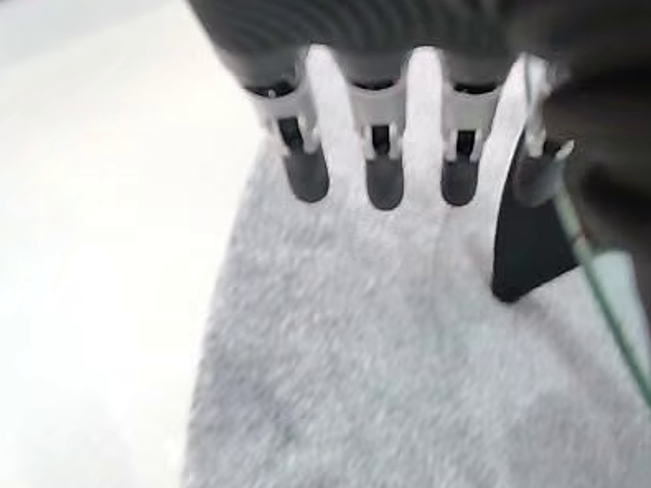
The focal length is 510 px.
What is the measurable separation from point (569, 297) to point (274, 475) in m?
0.48

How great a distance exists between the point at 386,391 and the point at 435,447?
9.5 centimetres

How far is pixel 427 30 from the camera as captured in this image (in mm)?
71

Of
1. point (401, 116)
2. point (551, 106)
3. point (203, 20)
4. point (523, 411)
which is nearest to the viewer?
point (551, 106)

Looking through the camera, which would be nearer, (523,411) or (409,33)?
(409,33)

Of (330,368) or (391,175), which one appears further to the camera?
(330,368)

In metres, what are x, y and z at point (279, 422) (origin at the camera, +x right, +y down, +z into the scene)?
(-0.058, 0.219, 0.626)

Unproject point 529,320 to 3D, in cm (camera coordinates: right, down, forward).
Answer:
(29.0, 10.7, 69.6)

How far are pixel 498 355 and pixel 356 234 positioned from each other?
273mm

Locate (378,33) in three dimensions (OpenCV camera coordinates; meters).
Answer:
(0.007, -0.028, 0.073)

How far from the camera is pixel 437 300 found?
28.21 inches

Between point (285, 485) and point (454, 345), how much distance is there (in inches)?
11.00

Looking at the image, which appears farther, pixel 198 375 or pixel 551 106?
pixel 198 375

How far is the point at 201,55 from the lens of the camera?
3.191 ft

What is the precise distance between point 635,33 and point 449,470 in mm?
629

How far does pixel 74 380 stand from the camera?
667mm

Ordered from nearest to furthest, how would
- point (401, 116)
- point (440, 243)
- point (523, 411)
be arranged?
point (401, 116), point (523, 411), point (440, 243)

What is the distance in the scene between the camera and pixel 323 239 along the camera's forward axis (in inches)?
30.47

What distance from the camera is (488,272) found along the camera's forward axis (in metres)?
0.74

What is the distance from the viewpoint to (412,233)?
2.561ft

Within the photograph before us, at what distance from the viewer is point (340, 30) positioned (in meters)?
0.07

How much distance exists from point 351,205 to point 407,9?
0.74 metres

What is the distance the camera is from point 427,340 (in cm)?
68.2
